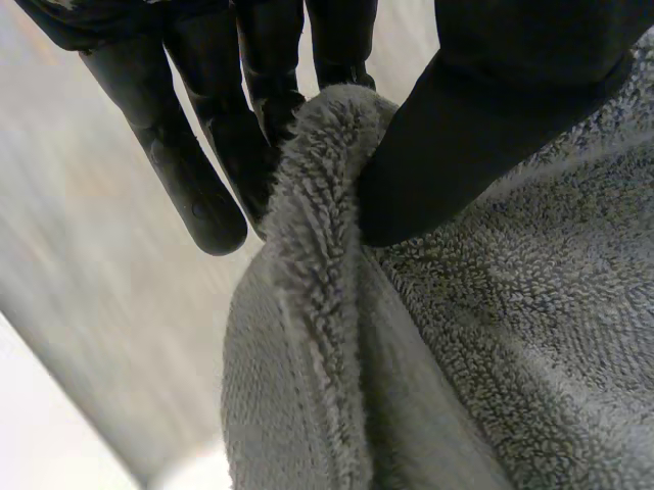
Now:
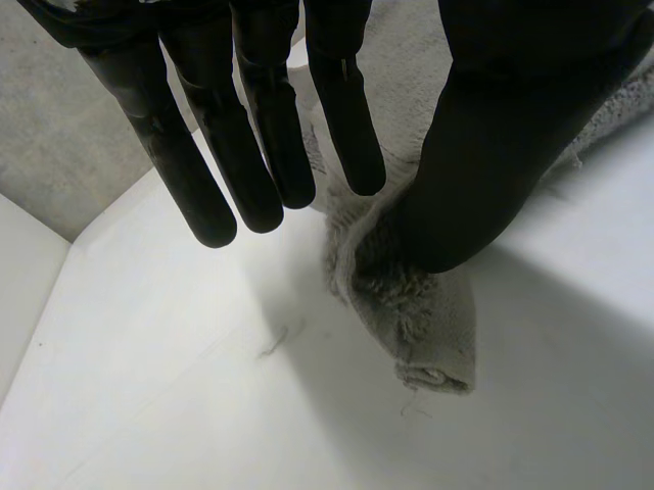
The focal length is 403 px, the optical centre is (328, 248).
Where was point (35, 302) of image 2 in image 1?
out of view
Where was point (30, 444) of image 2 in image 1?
out of view
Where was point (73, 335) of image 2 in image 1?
out of view
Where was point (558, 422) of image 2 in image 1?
out of view
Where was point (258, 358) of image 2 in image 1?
out of view
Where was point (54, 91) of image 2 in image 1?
[188, 343]
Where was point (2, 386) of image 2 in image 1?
out of view
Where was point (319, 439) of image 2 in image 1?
out of view
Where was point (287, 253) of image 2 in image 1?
out of view
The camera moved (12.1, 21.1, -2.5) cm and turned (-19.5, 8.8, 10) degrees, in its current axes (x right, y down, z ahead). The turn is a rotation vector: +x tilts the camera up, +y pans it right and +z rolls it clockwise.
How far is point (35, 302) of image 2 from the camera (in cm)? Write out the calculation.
In image 1: out of view, so can't triangulate
Depth by eye ≈ 47.2 cm
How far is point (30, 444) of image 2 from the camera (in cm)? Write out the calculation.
In image 1: out of view, so can't triangulate
Depth by eye ≈ 25.7 cm
